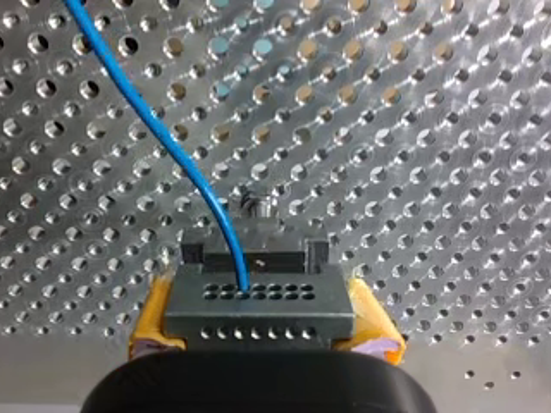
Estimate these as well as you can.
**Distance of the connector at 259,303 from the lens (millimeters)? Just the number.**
115

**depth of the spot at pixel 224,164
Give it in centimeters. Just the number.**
26.3

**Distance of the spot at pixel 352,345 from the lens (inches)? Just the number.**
4.5

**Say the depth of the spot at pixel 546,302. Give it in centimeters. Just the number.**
31.1

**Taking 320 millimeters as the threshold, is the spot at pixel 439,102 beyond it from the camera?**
Nope

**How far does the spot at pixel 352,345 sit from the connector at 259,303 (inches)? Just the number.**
0.9

